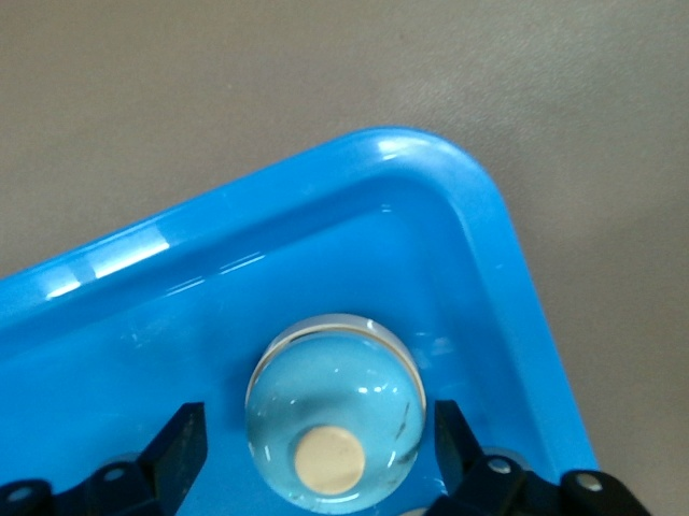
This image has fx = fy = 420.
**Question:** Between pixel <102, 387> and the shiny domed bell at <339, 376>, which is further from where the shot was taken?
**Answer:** pixel <102, 387>

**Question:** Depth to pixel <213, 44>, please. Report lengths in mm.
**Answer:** 149

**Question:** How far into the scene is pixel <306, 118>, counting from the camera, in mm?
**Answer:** 151

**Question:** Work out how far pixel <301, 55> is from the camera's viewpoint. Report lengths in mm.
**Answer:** 149

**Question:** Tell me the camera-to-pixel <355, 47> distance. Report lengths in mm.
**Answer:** 148

